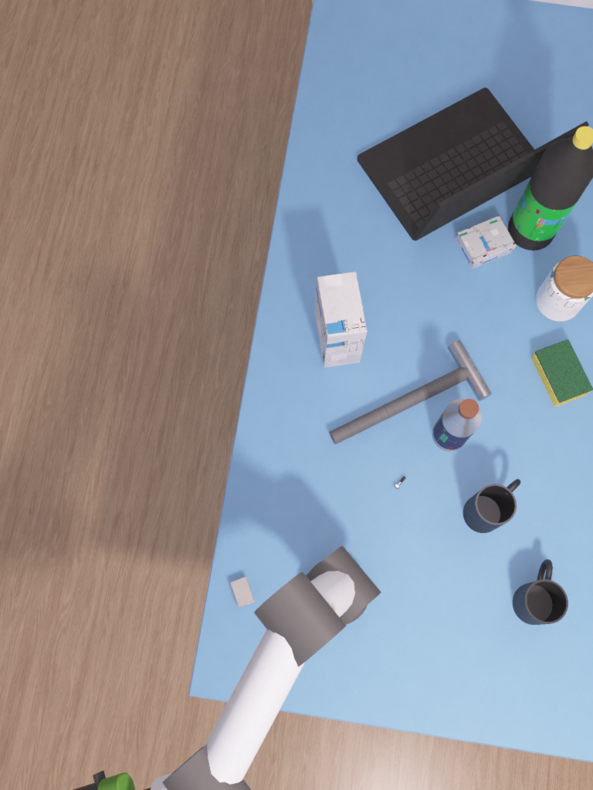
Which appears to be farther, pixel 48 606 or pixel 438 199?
pixel 48 606

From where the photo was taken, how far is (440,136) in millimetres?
1659

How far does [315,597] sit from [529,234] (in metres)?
0.807

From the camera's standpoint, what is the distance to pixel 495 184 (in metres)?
1.509

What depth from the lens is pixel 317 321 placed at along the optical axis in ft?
5.021

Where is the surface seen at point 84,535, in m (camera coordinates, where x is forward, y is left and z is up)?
(2.075, 0.506, -0.335)

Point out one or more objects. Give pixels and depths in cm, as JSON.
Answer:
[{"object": "laptop", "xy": [452, 163], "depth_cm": 164.2}, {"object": "sponge", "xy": [561, 373], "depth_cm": 150.6}]

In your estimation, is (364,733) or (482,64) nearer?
(482,64)

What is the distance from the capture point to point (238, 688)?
1.106 meters

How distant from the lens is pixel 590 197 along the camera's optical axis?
5.374 feet

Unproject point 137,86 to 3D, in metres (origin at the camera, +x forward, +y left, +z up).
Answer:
(2.419, 0.444, 0.859)

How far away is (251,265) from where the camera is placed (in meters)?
2.271

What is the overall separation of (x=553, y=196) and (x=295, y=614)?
2.644 ft

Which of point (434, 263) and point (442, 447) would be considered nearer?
point (442, 447)

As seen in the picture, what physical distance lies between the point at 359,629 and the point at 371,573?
0.302ft

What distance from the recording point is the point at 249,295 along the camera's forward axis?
7.372 ft

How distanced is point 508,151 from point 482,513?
693 mm

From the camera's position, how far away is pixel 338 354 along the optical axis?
1.482 metres
